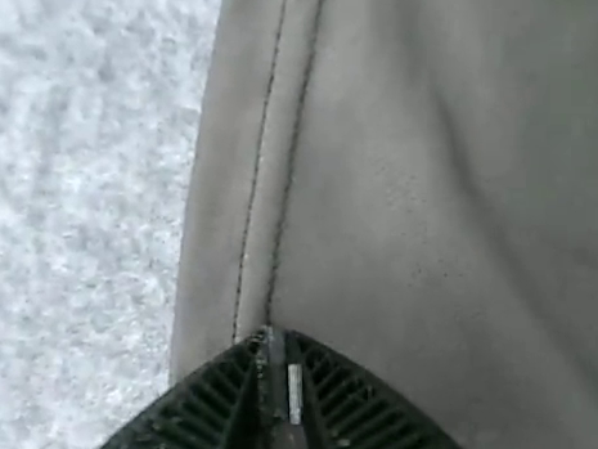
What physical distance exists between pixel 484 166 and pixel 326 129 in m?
0.03

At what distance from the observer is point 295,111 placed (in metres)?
0.12

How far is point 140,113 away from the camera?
0.390ft

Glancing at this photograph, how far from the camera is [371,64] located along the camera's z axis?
11.5 centimetres

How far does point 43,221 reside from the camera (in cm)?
12.1

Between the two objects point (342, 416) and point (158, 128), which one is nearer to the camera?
point (342, 416)

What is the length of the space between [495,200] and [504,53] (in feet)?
0.09

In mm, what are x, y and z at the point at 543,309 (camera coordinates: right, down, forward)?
(51, 18, 122)

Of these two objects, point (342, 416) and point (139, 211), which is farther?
point (139, 211)

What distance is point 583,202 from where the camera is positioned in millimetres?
119

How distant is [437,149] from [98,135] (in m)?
0.07

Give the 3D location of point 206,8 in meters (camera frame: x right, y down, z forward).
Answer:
(-0.018, -0.042, 0.118)

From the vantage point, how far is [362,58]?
4.50 inches

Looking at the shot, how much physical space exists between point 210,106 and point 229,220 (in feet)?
0.07

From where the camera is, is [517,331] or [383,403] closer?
[383,403]

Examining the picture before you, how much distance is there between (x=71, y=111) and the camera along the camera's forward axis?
11.9 centimetres

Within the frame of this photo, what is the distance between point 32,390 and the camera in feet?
0.41

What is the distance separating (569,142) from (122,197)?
91 millimetres

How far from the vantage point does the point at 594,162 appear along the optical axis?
11.8 centimetres

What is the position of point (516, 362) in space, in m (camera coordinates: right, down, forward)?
(0.046, 0.029, 0.123)
